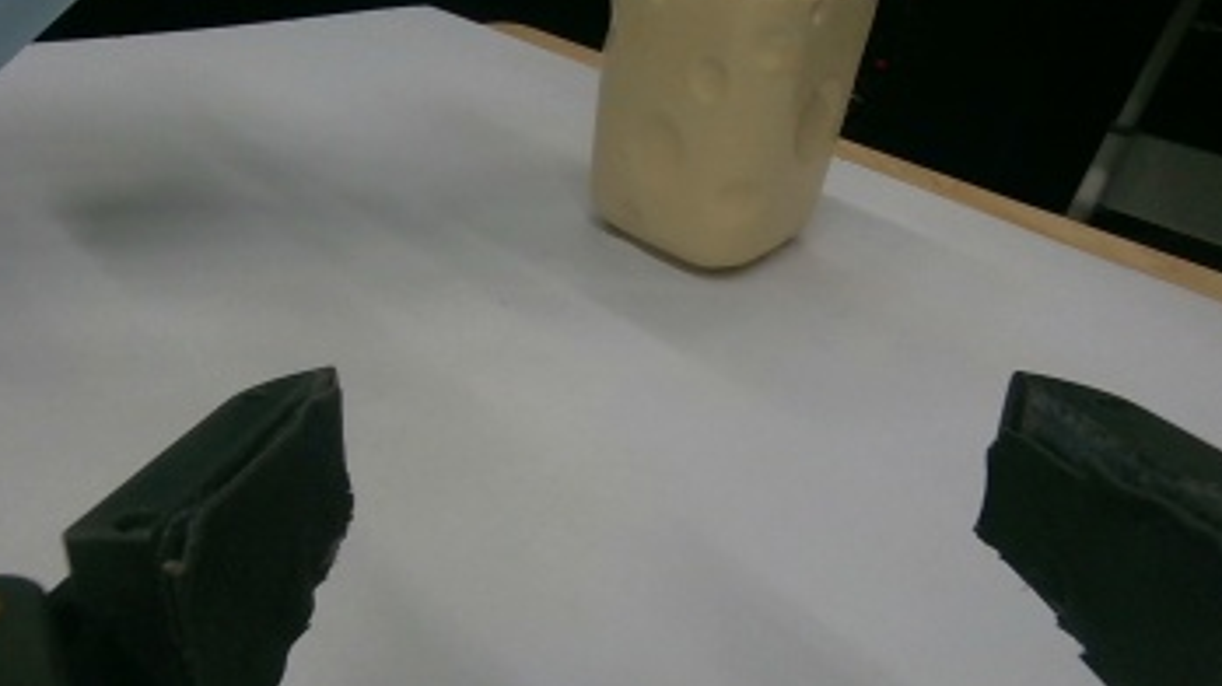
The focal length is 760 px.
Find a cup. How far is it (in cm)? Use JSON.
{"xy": [740, 26], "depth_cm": 25.8}
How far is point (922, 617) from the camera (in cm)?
18.9
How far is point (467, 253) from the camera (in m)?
0.314
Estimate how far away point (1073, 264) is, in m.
0.365
